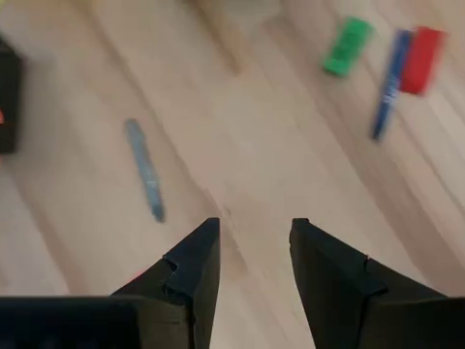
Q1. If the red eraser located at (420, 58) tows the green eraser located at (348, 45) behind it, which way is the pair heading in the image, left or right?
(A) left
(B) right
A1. B

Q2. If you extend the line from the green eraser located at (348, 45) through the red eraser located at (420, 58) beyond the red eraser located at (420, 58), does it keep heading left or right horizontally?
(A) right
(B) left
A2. A

